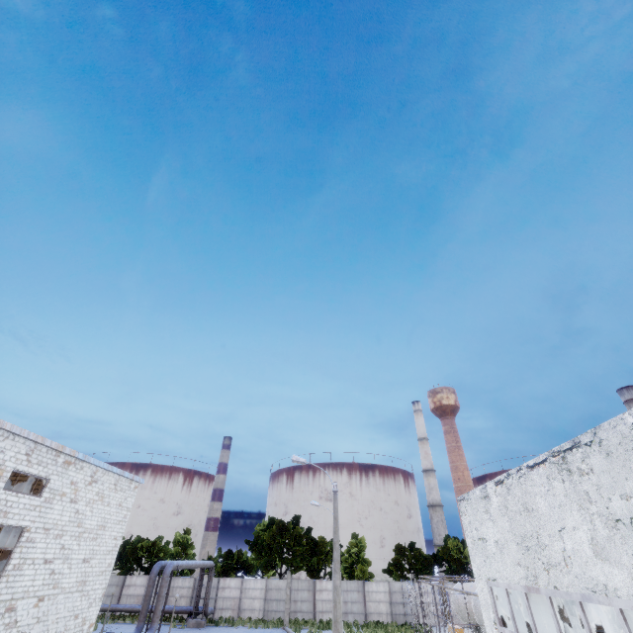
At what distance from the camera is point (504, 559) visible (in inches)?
404

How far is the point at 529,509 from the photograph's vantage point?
891cm

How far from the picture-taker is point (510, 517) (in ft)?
32.4

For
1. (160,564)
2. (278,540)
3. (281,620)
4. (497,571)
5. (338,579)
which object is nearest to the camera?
(497,571)

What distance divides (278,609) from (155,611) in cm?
1832

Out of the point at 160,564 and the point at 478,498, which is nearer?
the point at 478,498

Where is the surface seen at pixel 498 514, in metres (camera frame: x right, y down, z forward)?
(6.10, 6.63, 10.58)

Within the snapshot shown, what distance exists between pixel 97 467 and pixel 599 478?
2962 centimetres

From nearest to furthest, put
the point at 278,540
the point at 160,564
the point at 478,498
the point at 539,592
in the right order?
the point at 539,592
the point at 478,498
the point at 160,564
the point at 278,540

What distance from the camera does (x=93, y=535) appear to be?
23.5 meters

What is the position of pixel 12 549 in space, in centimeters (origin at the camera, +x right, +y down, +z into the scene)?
(-1706, 1306, 1775)

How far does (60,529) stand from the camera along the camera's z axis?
816 inches

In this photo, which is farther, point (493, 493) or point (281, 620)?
point (281, 620)

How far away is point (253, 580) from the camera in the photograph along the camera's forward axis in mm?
38094

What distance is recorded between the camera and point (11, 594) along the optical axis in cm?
1752

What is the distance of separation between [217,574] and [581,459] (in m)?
49.2

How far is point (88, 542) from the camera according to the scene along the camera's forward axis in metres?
23.0

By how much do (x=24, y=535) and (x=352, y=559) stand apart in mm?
37790

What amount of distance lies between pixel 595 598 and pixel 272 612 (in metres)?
42.0

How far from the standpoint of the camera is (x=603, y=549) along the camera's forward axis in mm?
6469

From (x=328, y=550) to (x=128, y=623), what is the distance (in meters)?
23.9

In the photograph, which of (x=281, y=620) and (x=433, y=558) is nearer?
(x=281, y=620)

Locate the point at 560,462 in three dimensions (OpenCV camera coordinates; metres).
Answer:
(5.91, 3.54, 7.67)
